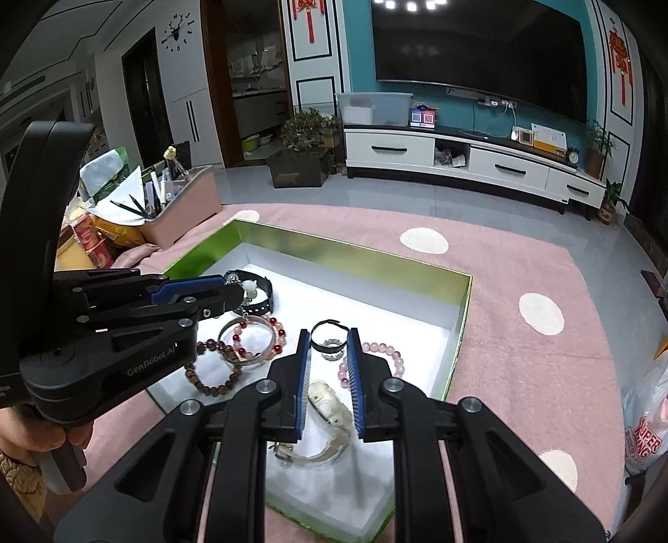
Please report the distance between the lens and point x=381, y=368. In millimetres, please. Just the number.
90
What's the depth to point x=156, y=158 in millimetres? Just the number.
2961
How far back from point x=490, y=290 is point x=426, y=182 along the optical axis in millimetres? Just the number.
1352
